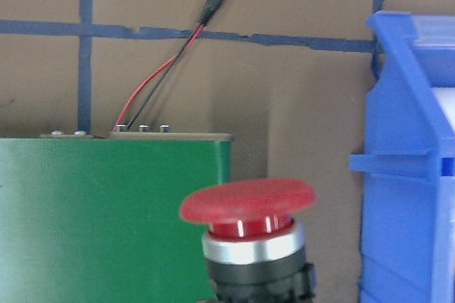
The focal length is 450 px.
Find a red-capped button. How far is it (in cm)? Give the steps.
Location: (250, 208)
Endpoints: (181, 216), (314, 201)
Apparent span = sqrt((314 - 181)^2 + (216 - 201)^2) = 134 px
True span: about 4.3 cm
Distance from the camera = focal length * true span / apparent span = 450 * 4.3 / 134 = 14.4 cm
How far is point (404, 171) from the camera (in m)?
0.286
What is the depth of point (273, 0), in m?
0.361
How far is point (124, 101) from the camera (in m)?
0.357
